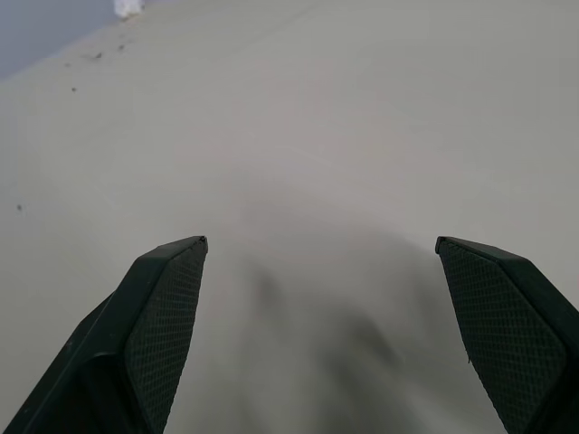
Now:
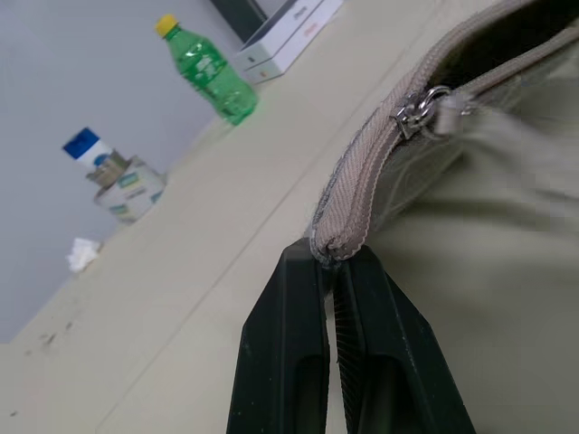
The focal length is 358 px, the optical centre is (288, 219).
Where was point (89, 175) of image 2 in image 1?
out of view
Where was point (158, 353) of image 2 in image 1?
[251, 24]
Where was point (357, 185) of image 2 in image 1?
out of view
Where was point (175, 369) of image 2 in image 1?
[275, 25]
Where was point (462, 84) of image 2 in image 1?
out of view
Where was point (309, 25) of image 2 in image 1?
out of view
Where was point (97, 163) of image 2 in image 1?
out of view
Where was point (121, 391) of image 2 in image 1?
[215, 42]
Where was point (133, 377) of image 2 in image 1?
[226, 35]
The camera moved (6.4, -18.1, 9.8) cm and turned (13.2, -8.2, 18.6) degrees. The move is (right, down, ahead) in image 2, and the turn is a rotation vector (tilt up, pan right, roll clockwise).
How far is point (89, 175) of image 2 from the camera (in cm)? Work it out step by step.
In image 1: out of view, so can't triangulate
Depth ≈ 47.4 cm
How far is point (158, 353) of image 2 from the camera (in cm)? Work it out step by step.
In image 1: (251, 24)
Lens distortion: small
Without the rotation = (251, 24) rotated by (-13.2, 8.2, -18.6) degrees = (261, 133)
Shift in y = 133 - 353 = -220 px
Pixels from centre = 133 - 219 = -86 px
Depth = (focal length × move down - pixels from centre × move ahead) / shift = (358 × (-18.1) - (-86) × 9.8) / (-220) = (-6479.8 - (-842.8)) / (-220) = -5637 / (-220) = 25.6 cm
